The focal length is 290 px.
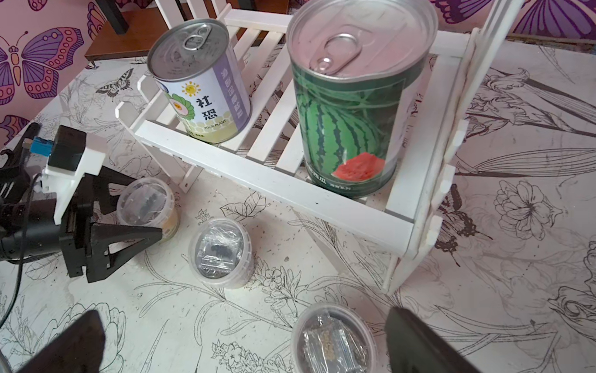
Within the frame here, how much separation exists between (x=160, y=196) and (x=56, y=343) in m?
0.310

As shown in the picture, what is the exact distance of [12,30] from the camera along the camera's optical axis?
0.499 meters

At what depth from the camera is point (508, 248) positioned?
0.352 m

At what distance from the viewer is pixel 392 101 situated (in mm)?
160

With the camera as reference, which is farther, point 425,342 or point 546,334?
point 546,334

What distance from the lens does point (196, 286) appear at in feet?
1.178

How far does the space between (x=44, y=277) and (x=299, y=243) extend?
0.373 meters

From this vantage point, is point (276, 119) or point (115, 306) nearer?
point (276, 119)

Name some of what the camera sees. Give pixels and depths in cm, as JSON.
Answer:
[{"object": "yellow-orange cup", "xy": [146, 204], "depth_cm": 35.3}, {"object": "bench", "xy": [514, 265], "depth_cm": 34.5}, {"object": "shelf", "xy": [269, 174], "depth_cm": 25.2}]

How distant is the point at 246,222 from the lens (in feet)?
1.281

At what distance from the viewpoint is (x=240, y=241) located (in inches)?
12.47

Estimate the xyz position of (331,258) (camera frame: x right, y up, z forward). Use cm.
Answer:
(3.4, -7.6, 36.2)

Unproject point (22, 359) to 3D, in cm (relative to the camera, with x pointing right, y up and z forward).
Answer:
(-35.1, -20.7, 33.6)

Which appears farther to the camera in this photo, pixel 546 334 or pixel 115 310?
pixel 115 310

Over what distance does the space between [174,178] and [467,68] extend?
348 mm

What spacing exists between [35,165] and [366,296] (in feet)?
1.958

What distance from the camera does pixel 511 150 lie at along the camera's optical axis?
0.400 meters

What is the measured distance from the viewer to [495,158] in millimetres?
397
